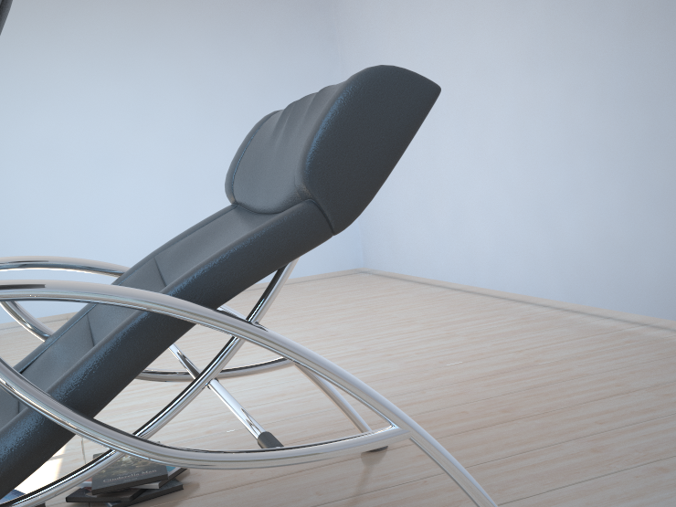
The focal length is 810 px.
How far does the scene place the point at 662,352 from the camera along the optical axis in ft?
9.65

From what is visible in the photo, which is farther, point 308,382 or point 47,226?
point 47,226

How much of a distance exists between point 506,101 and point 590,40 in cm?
75

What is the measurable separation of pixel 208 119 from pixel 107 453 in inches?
198

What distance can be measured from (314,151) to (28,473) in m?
0.71

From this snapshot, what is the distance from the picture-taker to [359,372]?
3.20 m

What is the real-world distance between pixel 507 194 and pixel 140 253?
9.62 feet

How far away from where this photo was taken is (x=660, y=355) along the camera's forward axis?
9.49 feet

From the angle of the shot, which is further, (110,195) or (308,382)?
(110,195)

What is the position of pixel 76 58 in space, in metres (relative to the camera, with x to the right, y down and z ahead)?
(-1.85, -1.38, 5.84)

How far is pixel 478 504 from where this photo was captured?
1512 millimetres

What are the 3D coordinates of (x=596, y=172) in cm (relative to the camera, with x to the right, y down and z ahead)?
(116, -36, 360)

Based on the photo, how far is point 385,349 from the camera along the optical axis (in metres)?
3.57

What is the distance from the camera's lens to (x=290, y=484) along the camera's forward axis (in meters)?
2.07

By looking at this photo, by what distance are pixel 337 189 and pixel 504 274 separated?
3.22 meters

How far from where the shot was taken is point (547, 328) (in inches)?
142

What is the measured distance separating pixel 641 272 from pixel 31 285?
2791mm

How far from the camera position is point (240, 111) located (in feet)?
20.5

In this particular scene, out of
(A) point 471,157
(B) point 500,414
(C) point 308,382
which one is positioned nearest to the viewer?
(B) point 500,414

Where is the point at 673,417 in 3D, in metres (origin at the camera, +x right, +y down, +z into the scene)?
(0.93, 0.46, 2.22)

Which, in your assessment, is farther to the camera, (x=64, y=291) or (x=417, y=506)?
(x=417, y=506)

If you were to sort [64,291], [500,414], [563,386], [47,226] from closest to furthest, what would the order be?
1. [64,291]
2. [500,414]
3. [563,386]
4. [47,226]

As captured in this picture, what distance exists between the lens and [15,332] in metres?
5.53
